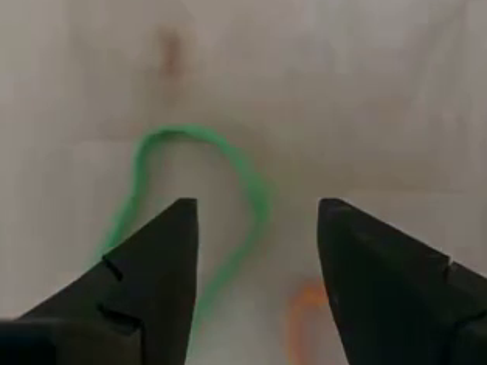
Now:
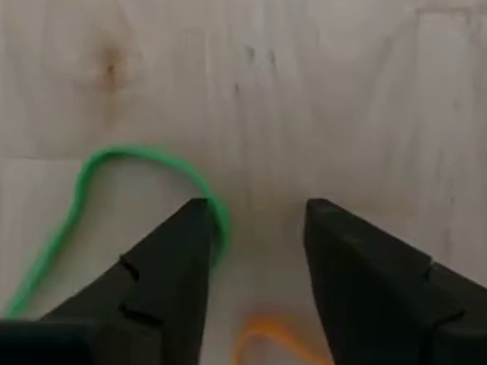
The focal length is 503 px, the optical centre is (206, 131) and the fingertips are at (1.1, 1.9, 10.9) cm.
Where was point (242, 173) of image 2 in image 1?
[294, 150]
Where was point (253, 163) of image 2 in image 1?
[304, 142]
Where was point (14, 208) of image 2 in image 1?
[84, 184]
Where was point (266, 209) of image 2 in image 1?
[314, 186]
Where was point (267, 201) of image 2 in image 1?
[315, 177]
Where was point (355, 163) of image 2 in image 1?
[400, 143]
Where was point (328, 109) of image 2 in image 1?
[374, 91]
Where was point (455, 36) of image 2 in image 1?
out of view
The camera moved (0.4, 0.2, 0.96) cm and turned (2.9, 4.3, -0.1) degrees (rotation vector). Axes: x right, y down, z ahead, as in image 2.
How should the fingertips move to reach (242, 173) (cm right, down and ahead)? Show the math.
Match in image 1: (294, 150)
Lens distortion: small
Without the rotation = (294, 150) rotated by (-2.9, -4.3, 0.1) degrees = (256, 175)
Parallax in x = 256 − 242 = 14 px
Pixels from centre = 256 − 206 = 50 px
Depth = (focal length × move right − pixels from centre × move ahead) ÷ parallax = (503 × 0.4 − 50 × 0.96) ÷ 14 = (201.2 − 48) ÷ 14 = 153.2 ÷ 14 = 10.9 cm
Right of the camera = (x − centre x) × depth ÷ focal length = (242 − 206) × 10.9 ÷ 503 = 0.8 cm
Down from the camera = (y − centre y) × depth ÷ focal length = (173 − 131) × 10.9 ÷ 503 = 0.9 cm
From the fingertips = (right, down, depth) − fingertips = (0.8, 0.9, 10.9) − (1.1, 1.9, 10.9) = (-0.3, -1.0, 0.0) cm
Between the fingers? yes
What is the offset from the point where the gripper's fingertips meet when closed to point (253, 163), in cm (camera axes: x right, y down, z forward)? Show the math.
Match in image 1: (304, 142)
Lens distortion: small
Without the rotation = (304, 142) rotated by (-2.9, -4.3, 0.1) degrees = (265, 167)
Parallax in x = 265 − 253 = 12 px
Pixels from centre = 265 − 206 = 59 px
Depth = (focal length × move right − pixels from centre × move ahead) ÷ parallax = (503 × 0.4 − 59 × 0.96) ÷ 12 = (201.2 − 56.64) ÷ 12 = 144.56 ÷ 12 = 12.0 cm
Right of the camera = (x − centre x) × depth ÷ focal length = (253 − 206) × 12.0 ÷ 503 = 1.1 cm
Down from the camera = (y − centre y) × depth ÷ focal length = (163 − 131) × 12.0 ÷ 503 = 0.8 cm
From the fingertips = (right, down, depth) − fingertips = (1.1, 0.8, 12.0) − (1.1, 1.9, 10.9) = (0.0, -1.1, 1.1) cm
Between the fingers? maybe
